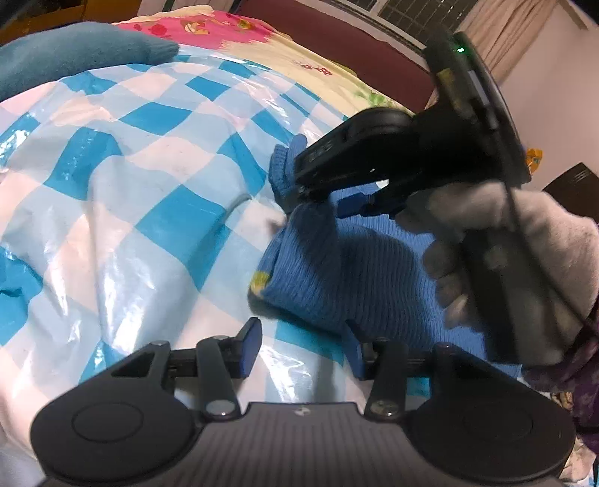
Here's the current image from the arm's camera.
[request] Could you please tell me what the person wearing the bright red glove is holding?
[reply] The glove is actually a pale grey or off-white colour, and the hand in it is holding a black hand-held device.
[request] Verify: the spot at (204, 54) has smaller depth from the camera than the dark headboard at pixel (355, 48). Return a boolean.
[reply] true
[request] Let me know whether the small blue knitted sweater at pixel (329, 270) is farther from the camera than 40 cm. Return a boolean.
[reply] false
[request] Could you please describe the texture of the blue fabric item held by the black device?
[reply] It has a ribbed, knitted texture with fine parallel lines.
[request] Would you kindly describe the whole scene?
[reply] The photo shows a bed-like surface in a room, covered with a shiny checked sheet, with floral bedding and a curtained window beyond it. A gloved hand on the right uses a black device to lift part of a blue knitted item. The black jaws of the camera's own gripper are visible along the bottom edge.
